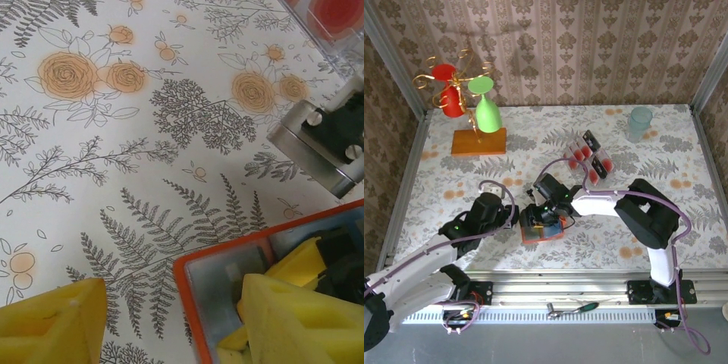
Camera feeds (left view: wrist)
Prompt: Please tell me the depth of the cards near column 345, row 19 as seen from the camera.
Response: Roughly 27.6 cm

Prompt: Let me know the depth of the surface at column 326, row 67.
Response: Roughly 28.7 cm

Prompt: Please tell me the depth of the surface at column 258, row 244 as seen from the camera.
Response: Roughly 19.7 cm

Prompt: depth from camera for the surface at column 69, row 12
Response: Roughly 22.3 cm

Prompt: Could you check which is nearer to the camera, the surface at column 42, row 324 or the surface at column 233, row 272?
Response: The surface at column 42, row 324

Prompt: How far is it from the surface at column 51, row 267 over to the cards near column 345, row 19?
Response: Roughly 32.0 cm

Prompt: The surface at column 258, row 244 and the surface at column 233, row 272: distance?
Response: Roughly 2.7 cm

